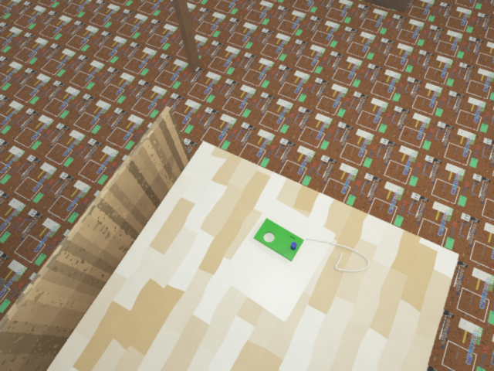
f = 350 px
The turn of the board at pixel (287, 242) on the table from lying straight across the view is 33°.
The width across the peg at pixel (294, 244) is 18 mm.
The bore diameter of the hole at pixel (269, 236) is 34 mm.
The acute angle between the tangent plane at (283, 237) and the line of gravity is 90°.
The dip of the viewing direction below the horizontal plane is 64°.
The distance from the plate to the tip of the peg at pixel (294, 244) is 29 mm.
